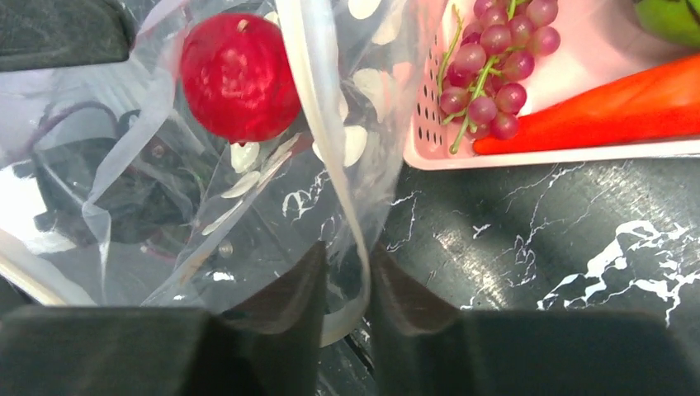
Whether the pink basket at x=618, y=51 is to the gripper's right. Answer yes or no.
yes

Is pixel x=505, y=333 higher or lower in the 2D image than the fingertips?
lower

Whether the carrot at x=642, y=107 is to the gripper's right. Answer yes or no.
yes

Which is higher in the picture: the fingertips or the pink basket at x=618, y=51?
the pink basket at x=618, y=51

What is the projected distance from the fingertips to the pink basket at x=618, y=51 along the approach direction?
approximately 14.1 centimeters

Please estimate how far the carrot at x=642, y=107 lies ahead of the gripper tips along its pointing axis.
approximately 7.9 centimeters

